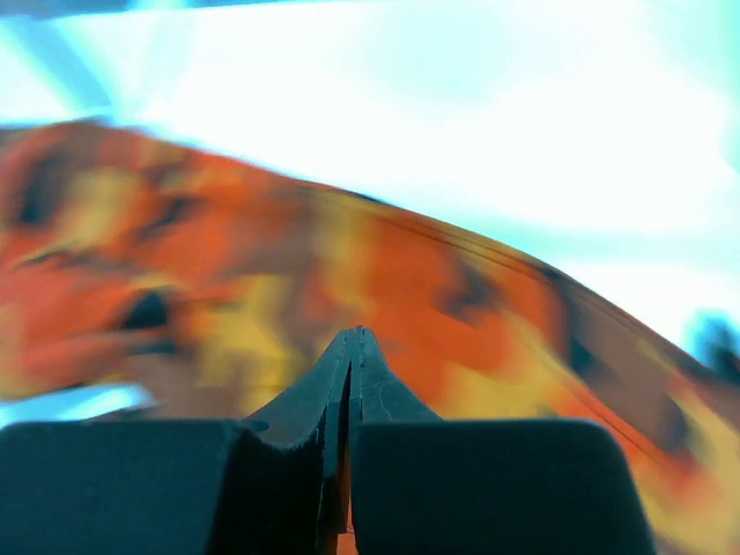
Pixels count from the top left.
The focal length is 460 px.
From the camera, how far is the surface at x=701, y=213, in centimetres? It's about 31.1 centimetres away.
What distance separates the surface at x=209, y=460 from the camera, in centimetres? 3.2 centimetres.
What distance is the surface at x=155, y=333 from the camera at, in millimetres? It's about 323 millimetres away.
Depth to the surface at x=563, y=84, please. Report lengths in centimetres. It's roughly 37.0 centimetres from the lens.
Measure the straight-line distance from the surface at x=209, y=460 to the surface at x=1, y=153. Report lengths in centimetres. About 50.6 centimetres apart.
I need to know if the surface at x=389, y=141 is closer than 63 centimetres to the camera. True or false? True
